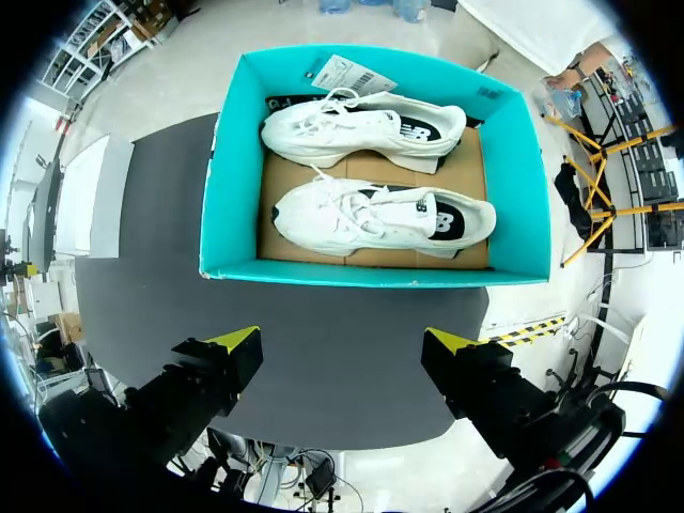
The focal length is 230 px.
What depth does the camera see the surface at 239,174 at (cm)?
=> Roughly 25.6 cm.
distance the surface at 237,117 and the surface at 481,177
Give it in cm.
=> Roughly 40.3 cm.
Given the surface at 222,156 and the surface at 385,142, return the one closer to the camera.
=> The surface at 222,156.
